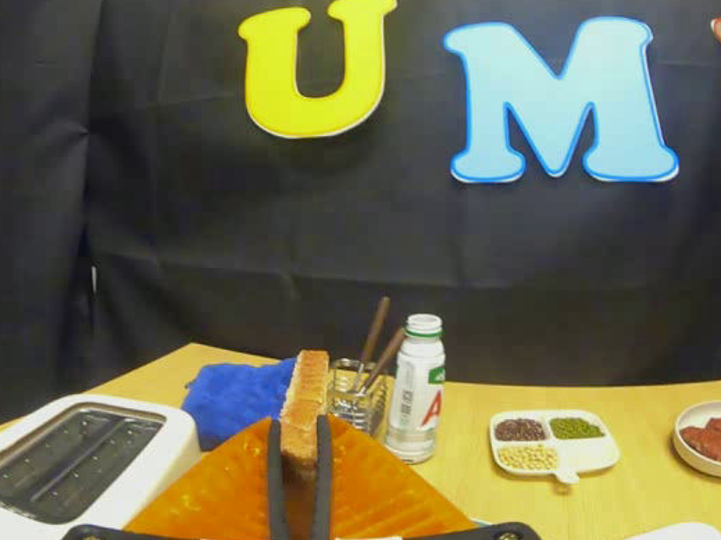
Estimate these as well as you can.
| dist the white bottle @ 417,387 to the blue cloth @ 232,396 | 240 millimetres |
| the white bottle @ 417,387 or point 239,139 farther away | Point 239,139 |
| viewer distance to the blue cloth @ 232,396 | 555 millimetres |
